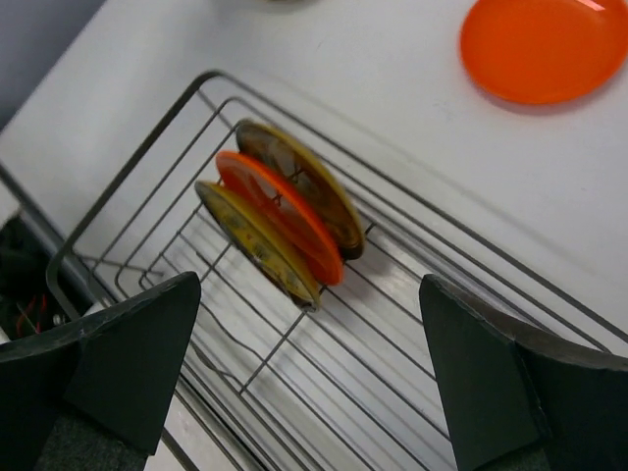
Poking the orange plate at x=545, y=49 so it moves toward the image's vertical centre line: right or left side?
right
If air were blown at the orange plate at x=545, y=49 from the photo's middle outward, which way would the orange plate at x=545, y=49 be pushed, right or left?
right
